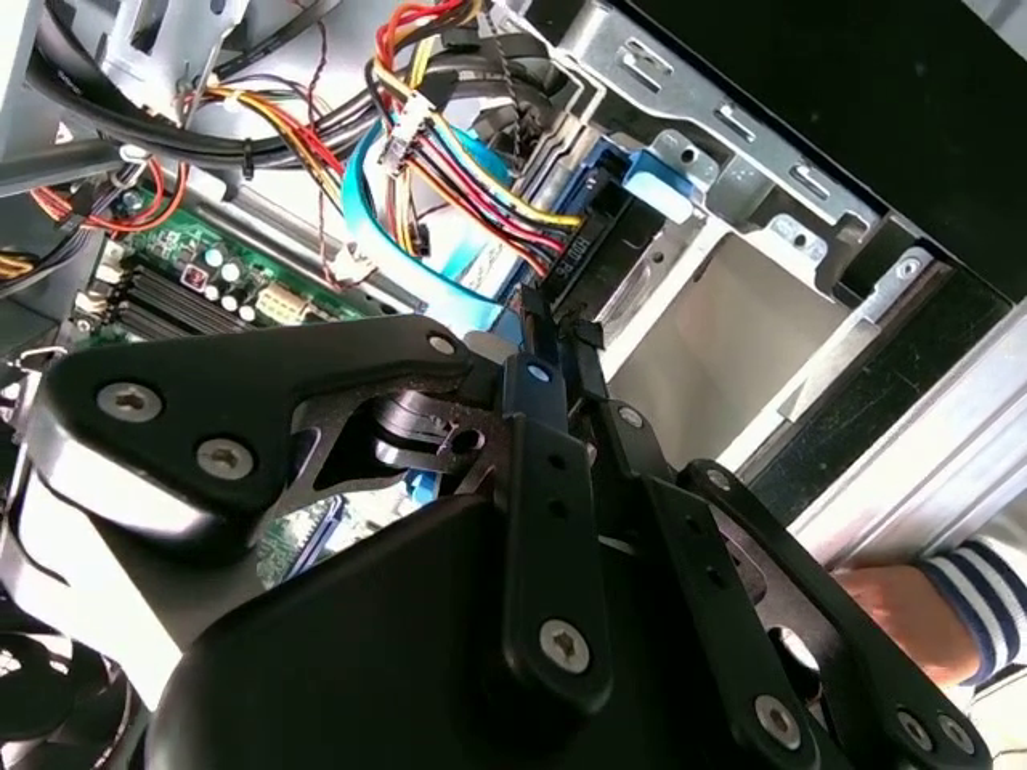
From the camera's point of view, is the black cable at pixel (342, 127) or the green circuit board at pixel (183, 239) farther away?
the green circuit board
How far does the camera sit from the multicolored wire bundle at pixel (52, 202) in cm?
25.7 cm
